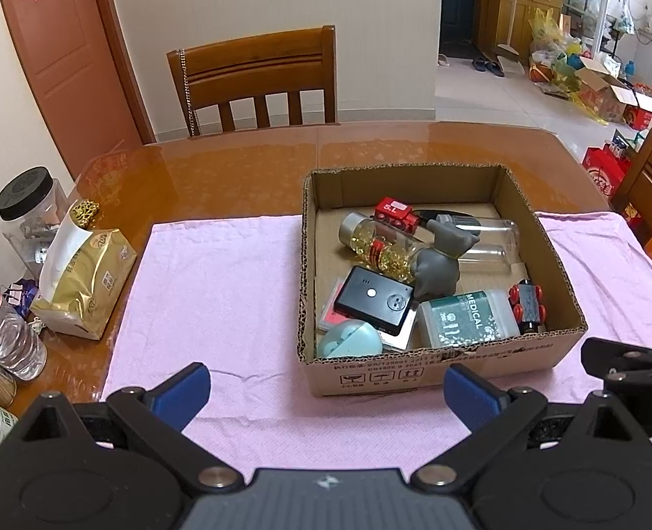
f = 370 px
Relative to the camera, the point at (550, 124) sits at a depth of 215 centimeters.
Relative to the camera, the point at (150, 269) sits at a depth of 44 centimeters.
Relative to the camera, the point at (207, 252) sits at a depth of 45 centimeters.
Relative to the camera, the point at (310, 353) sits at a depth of 29 centimeters.
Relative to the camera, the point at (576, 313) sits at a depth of 27 centimeters.
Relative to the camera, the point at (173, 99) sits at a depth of 199 centimeters.
